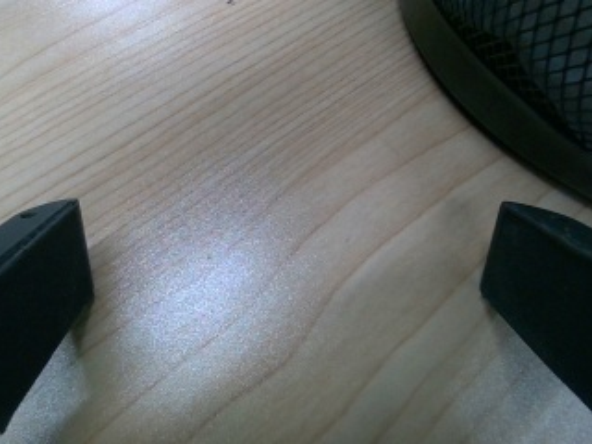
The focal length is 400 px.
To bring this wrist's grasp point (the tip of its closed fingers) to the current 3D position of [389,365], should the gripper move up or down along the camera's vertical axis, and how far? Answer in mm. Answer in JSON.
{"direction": "down", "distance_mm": 34}

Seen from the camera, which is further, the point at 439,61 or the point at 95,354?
the point at 439,61

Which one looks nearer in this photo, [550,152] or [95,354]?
[95,354]

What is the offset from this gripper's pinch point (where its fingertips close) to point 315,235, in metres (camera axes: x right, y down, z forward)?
(0.005, 0.002, 0.001)

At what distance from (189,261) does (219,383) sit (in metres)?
0.032

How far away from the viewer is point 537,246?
7.9 centimetres

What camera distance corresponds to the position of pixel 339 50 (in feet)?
0.462

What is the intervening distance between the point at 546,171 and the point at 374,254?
60mm

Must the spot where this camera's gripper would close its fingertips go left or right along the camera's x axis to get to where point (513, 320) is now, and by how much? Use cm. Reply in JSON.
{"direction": "right", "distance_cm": 4.4}

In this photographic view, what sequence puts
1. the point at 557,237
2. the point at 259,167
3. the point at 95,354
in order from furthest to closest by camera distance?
the point at 259,167, the point at 95,354, the point at 557,237

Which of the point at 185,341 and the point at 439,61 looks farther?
the point at 439,61

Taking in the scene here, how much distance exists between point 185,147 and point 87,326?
5.8 cm

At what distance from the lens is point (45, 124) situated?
0.118 m

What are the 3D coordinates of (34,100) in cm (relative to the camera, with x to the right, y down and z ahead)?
(-8.4, -3.9, 12.1)

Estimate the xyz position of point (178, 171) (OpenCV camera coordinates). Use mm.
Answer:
(-35, -15, 117)

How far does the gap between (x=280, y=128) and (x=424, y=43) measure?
5.8 cm

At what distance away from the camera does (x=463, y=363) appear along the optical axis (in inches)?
4.09

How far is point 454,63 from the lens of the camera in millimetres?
129

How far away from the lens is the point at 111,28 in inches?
5.33

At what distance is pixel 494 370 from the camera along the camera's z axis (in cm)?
10.4

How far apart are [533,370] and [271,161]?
0.088 metres

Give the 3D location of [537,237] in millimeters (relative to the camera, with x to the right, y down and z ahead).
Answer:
(45, 3, 78)

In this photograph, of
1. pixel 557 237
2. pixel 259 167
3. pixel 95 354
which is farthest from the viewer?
pixel 259 167

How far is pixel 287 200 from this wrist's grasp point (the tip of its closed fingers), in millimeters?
10

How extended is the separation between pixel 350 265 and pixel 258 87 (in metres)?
0.065

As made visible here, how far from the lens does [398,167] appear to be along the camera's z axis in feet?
0.409

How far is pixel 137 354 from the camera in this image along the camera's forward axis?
9.7 centimetres
